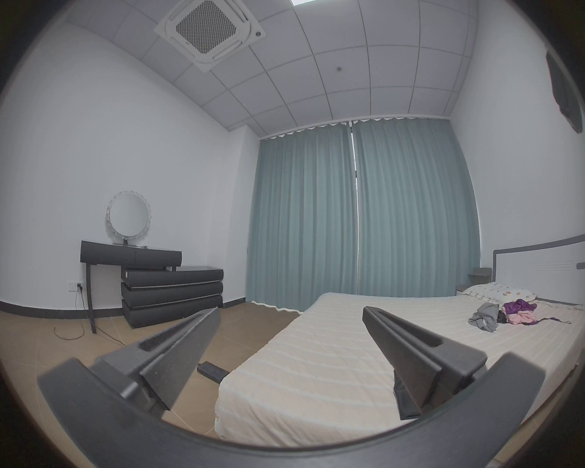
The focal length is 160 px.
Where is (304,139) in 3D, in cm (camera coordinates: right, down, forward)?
(20.5, -157.4, 238.2)

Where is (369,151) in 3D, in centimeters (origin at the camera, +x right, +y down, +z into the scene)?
(109.7, -116.4, 193.6)

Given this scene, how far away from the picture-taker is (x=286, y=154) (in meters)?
2.468

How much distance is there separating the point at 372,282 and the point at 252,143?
2.853 m

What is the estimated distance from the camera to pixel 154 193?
1.434 m

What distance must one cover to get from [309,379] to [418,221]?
2017mm

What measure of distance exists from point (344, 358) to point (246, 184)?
250.6cm

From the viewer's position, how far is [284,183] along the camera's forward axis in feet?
7.833

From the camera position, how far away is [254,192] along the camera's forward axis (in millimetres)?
2584

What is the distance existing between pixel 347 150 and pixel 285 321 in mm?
2437

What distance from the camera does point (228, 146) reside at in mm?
2394

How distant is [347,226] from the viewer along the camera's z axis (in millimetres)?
1937

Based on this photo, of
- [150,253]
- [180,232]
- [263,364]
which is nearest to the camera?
[263,364]

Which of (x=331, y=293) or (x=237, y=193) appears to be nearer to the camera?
(x=331, y=293)

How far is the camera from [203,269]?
5.935ft

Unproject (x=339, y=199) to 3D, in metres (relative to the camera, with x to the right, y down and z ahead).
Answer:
(0.629, -0.461, 2.023)

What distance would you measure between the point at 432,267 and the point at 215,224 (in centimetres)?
294.8

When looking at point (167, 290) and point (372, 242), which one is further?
point (372, 242)

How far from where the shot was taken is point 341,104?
182.6cm

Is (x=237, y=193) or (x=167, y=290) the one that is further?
(x=237, y=193)

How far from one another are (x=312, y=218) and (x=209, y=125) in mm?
2223

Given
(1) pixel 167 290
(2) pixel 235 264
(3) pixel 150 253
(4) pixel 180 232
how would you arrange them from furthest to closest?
(2) pixel 235 264
(4) pixel 180 232
(1) pixel 167 290
(3) pixel 150 253

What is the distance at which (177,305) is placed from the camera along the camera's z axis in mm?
1374
